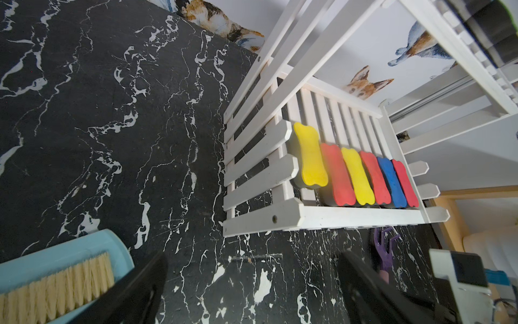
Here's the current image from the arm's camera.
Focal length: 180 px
The alignment correction needed for the brush in the gripper frame is 8 in left and 4 in down.
The blue eraser seen at <385, 163> lies ahead of the gripper tips, along the gripper axis, by 7 in.
The arm's lateral step to align the jaws with the blue eraser seen at <385, 163> is 8 in right.
From where the picture was taken, the brush is about 7 in away.
